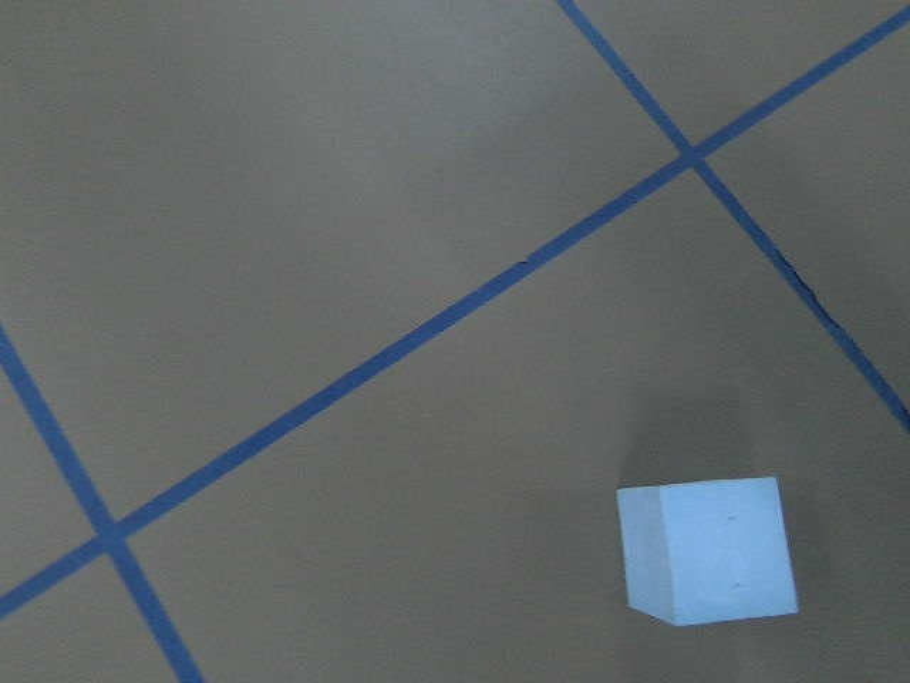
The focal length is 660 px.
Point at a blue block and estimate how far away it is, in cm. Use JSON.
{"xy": [705, 554], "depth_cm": 29.8}
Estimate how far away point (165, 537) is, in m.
0.34
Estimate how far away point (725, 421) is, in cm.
38.4
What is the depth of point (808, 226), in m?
0.42
